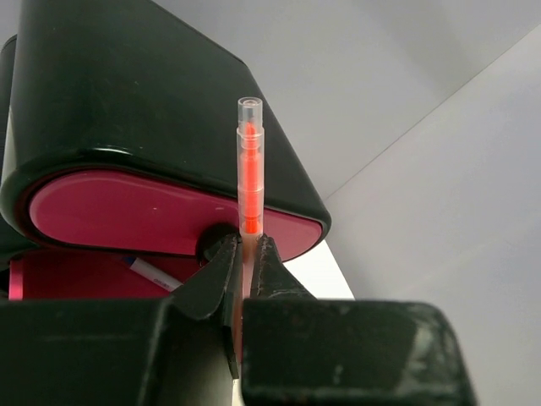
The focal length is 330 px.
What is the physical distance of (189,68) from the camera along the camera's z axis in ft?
0.725

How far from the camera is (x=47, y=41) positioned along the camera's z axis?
15.7 centimetres

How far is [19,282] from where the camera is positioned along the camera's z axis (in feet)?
0.485

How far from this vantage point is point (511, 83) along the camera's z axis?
51.0 cm

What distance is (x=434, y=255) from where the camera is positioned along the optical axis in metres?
0.541

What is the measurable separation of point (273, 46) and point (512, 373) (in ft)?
1.732

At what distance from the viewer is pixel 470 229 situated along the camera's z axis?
512mm

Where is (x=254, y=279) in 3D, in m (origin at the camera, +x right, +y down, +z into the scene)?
(-0.003, 0.021, 0.094)

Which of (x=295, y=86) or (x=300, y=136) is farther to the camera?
(x=300, y=136)

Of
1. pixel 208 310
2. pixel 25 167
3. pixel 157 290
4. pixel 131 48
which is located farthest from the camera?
pixel 157 290

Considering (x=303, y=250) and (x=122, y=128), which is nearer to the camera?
(x=122, y=128)

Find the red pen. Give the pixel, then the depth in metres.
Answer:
(249,169), 0.122 metres

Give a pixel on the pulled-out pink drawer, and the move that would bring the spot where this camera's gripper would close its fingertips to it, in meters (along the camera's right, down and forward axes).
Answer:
[77, 275], offset (-0.094, 0.020, 0.026)

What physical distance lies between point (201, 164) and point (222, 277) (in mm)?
77

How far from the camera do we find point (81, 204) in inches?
5.28

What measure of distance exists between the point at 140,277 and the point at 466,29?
20.90 inches

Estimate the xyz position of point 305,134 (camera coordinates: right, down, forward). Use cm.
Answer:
(6.6, -11.4, 52.9)

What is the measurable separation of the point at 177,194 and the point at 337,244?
563 mm

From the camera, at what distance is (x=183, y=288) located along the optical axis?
8.7 cm
